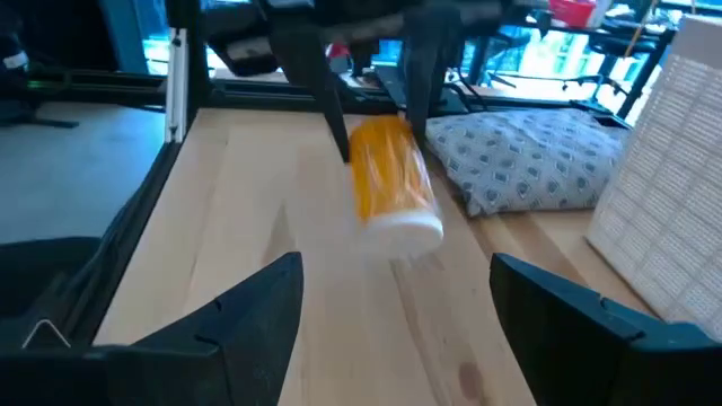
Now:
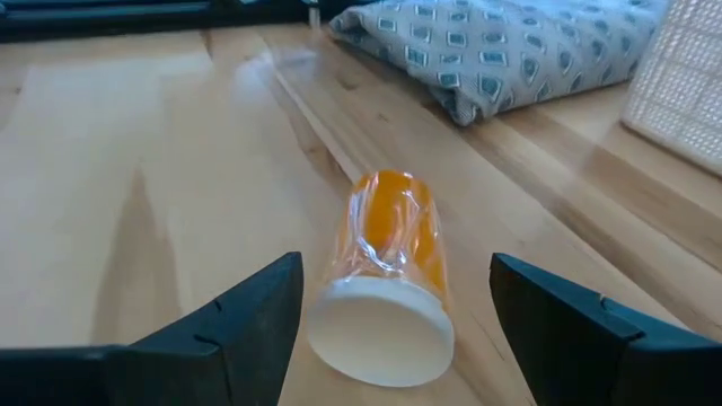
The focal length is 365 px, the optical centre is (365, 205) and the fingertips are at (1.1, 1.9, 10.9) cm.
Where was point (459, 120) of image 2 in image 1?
[469, 212]
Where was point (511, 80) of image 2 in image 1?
[508, 194]
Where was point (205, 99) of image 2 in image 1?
[324, 165]
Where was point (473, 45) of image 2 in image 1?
[492, 166]
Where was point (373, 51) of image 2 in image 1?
[433, 153]
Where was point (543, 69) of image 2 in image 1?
[534, 190]
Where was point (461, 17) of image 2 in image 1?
[493, 144]
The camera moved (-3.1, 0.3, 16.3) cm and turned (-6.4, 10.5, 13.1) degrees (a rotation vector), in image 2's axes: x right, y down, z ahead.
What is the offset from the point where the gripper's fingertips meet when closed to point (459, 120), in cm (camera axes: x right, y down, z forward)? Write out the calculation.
Match in image 1: (469, 212)
Lens distortion: small
Without the rotation = (469, 212) rotated by (6.4, -10.5, -13.1) degrees = (395, 156)
Disparity in x = 395 − 459 = -64 px
Pixels from centre = 395 − 365 = 30 px
Depth = (focal length × move right − pixels from centre × move ahead) ÷ disparity = (365 × (-3.1) − 30 × 16.3) ÷ (-64) = (-1131.5 − 489) ÷ (-64) = -1620.5 ÷ (-64) = 25.3 cm
Right of the camera = (x − centre x) × depth ÷ focal length = (459 − 365) × 25.3 ÷ 365 = 6.5 cm
Down from the camera = (y − centre y) × depth ÷ focal length = (120 − 205) × 25.3 ÷ 365 = -5.9 cm
From the fingertips = (right, down, depth) − fingertips = (6.5, -5.9, 25.3) − (1.1, 1.9, 10.9) = (5.4, -7.8, 14.4) cm
Would the fingertips close on that exact spot? no
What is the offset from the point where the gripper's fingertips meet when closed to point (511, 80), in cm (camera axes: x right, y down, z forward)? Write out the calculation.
Match in image 1: (508, 194)
Lens distortion: small
Without the rotation = (508, 194) rotated by (6.4, -10.5, -13.1) degrees = (427, 131)
Disparity in x = 427 − 511 = -84 px
Pixels from centre = 427 − 365 = 62 px
Depth = (focal length × move right − pixels from centre × move ahead) ÷ disparity = (365 × (-3.1) − 62 × 16.3) ÷ (-84) = (-1131.5 − 1010.6) ÷ (-84) = -2142.1 ÷ (-84) = 25.5 cm
Right of the camera = (x − centre x) × depth ÷ focal length = (511 − 365) × 25.5 ÷ 365 = 10.2 cm
Down from the camera = (y − centre y) × depth ÷ focal length = (80 − 205) × 25.5 ÷ 365 = -8.7 cm
From the fingertips = (right, down, depth) − fingertips = (10.2, -8.7, 25.5) − (1.1, 1.9, 10.9) = (9.1, -10.6, 14.6) cm
Would the fingertips close on that exact spot? no
